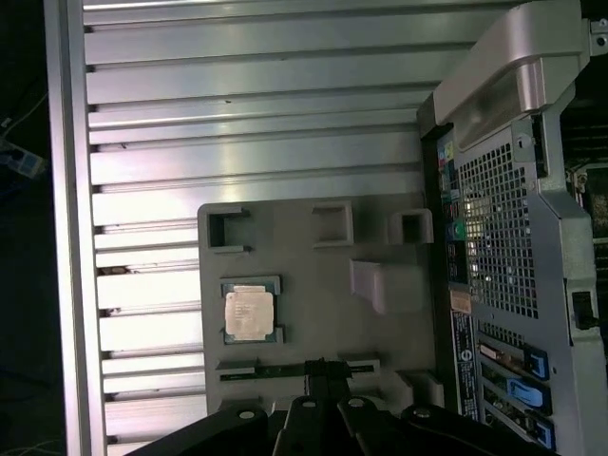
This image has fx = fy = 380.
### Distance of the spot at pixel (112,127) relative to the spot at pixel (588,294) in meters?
0.400 m

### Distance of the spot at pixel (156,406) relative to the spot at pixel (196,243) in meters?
0.159 m

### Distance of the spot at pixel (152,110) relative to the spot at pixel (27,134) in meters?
1.111 m

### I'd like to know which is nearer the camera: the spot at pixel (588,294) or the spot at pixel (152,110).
The spot at pixel (588,294)

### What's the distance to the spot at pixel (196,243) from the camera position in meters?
0.360 m

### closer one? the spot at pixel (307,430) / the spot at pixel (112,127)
The spot at pixel (307,430)

